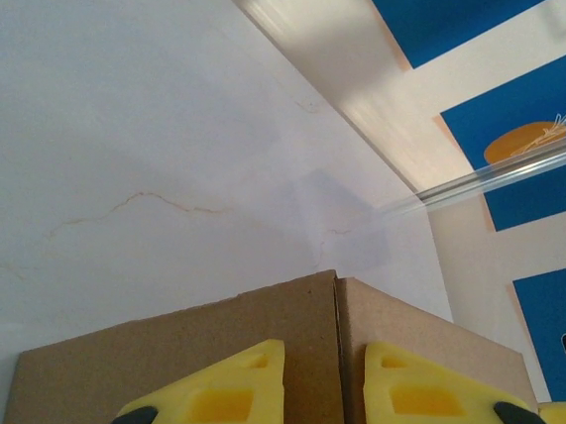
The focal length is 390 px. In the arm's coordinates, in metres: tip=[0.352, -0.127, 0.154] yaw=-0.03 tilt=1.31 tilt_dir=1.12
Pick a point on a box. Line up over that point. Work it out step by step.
Box: at (71, 386)
Where the gripper would land: (23, 421)
Offset right in the image ≈ -0.009 m (measured parallel to the ground, though from here the point appears right of the landing spot)
Offset up in the image ≈ 0.005 m
Image right, in the arm's axes = (cos(yaw), sin(yaw)) = (cos(-0.03), sin(-0.03)) = (1.000, -0.030)
Image up, in the arm's axes = (-sin(yaw), cos(yaw)) = (0.030, 1.000)
Move = offset right * image right + offset up * image up = -0.009 * (1.000, -0.030) + 0.005 * (0.030, 1.000) = (-0.009, 0.005) m
Target = tip + move = (0.352, -0.127) + (-0.009, 0.005) = (0.343, -0.122) m
Distance to move = sqrt((-0.009)^2 + 0.005^2) = 0.010 m
Lined up already (within 0.02 m)? 0.010 < 0.02, so yes
